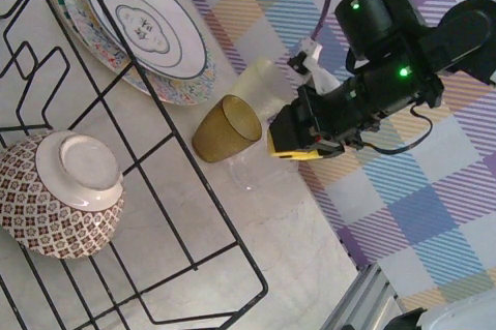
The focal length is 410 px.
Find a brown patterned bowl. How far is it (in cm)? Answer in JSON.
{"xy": [53, 184], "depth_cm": 30.3}
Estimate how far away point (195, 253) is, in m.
0.478
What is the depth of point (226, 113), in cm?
50.8
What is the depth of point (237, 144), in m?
0.523
